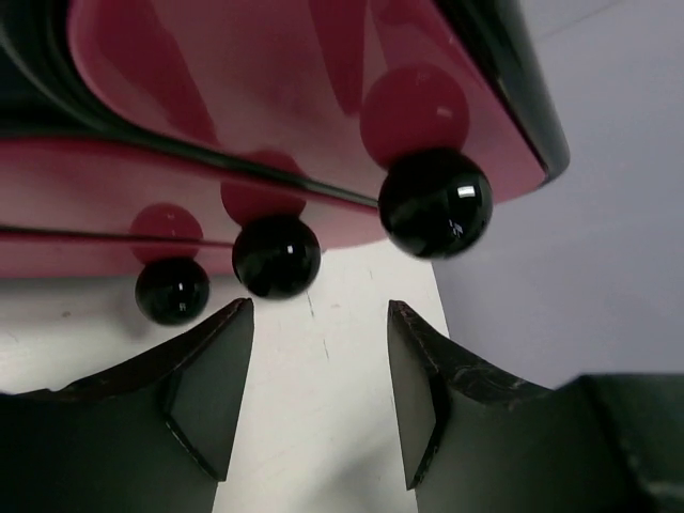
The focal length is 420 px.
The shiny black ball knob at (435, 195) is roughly 0.029m across.
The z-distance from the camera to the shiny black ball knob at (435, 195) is 0.102m.
